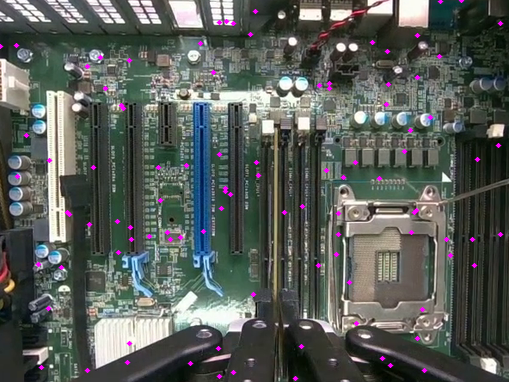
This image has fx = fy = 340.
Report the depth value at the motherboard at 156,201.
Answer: 20.9 cm
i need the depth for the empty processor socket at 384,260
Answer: 21.2 cm
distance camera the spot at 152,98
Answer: 20.7 cm
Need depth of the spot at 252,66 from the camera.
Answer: 20.9 cm
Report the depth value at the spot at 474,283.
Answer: 21.1 cm
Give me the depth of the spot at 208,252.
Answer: 20.2 cm
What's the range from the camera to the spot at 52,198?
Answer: 19.2 cm
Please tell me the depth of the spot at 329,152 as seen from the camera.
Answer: 21.2 cm
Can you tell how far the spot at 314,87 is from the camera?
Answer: 21.1 cm
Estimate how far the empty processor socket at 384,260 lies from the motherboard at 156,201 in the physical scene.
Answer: 14.8 cm
